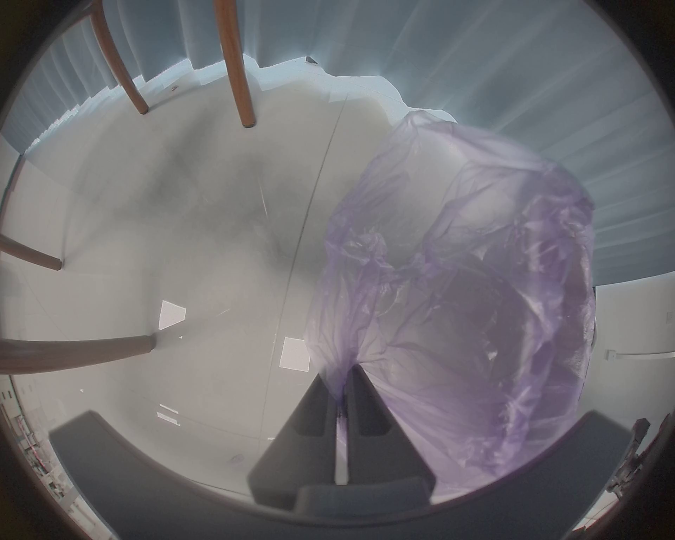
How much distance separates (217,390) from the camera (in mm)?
218

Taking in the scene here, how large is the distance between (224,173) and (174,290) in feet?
0.681

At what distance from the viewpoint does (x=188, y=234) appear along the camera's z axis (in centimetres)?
23.3

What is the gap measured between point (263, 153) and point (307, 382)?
39.5 cm

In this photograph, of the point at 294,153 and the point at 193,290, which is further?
the point at 294,153

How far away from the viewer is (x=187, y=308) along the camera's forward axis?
0.732 feet

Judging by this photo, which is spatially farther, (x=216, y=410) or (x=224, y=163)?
(x=224, y=163)

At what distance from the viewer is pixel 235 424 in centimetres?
21.5

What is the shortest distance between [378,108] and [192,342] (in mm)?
641

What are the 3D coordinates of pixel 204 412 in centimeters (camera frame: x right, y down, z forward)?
(-21.6, 22.9, 20.5)

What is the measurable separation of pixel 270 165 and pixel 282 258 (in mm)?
170

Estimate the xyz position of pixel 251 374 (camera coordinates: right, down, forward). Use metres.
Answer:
(-0.129, 0.155, 0.236)

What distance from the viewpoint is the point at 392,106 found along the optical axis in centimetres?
34.2

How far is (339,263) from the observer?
10.76 inches

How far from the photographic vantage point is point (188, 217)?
9.27 inches

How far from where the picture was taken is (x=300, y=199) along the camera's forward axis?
0.286 meters

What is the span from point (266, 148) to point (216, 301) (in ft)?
0.903

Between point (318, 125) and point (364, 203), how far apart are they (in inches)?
8.23

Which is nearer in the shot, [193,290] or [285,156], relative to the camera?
[193,290]

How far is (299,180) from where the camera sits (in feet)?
0.950

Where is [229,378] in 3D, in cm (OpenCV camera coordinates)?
(-16.4, 16.3, 22.6)
